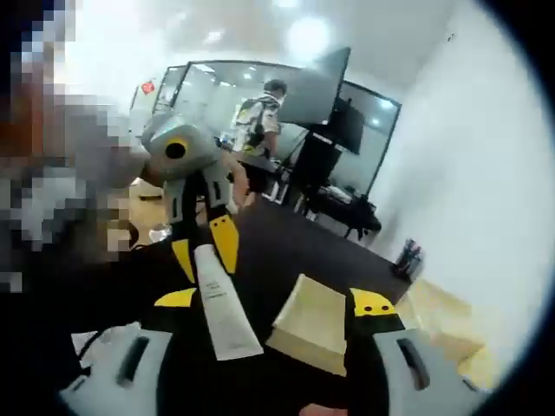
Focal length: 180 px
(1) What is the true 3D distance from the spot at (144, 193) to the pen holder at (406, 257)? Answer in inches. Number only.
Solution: 92.2
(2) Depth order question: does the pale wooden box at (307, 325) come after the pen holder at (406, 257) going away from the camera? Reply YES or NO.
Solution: NO
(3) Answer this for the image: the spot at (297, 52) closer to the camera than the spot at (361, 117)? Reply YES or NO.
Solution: NO
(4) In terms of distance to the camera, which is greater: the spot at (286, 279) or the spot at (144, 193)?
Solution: spot at (144, 193)
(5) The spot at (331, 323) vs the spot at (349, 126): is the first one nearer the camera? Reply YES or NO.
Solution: YES
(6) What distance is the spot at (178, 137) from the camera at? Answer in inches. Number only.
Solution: 6.1
